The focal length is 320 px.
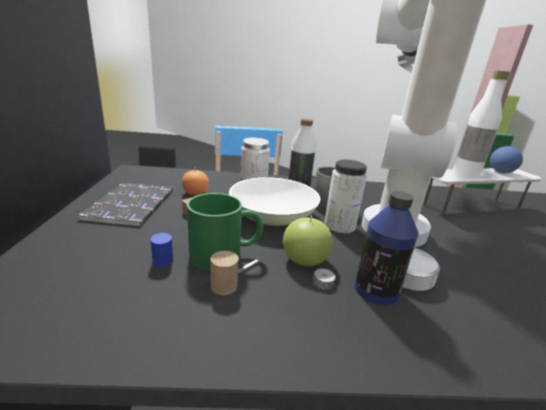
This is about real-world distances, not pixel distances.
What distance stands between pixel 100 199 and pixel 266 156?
393mm

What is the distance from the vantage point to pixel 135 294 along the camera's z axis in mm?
444

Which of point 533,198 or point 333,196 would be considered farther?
point 533,198

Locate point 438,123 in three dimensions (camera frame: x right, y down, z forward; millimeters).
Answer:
(280, -137, 538)

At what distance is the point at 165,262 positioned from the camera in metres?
0.501

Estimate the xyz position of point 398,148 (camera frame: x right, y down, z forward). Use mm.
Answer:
(221, -100, 561)

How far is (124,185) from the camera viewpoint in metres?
0.753

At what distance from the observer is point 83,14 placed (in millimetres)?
742

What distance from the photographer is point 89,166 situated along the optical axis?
0.809 m

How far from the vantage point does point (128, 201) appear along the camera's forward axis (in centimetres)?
68.0

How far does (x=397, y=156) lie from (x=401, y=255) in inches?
8.49

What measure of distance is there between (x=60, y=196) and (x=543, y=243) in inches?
41.26

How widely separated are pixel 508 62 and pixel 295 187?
1618mm

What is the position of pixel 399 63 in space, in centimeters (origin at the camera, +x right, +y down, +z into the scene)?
(32.9, -36.6, 82.7)

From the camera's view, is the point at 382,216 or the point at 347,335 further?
the point at 382,216

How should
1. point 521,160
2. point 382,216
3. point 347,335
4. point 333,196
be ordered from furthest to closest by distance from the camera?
1. point 521,160
2. point 333,196
3. point 382,216
4. point 347,335

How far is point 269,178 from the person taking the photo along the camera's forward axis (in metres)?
0.756

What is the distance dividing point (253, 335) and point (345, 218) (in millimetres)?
314

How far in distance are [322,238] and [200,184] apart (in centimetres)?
35.3

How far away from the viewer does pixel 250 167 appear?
81.3 cm

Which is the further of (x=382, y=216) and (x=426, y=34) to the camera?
(x=426, y=34)

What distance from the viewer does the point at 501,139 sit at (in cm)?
167.3

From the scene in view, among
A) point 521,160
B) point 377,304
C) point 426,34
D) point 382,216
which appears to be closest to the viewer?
point 382,216
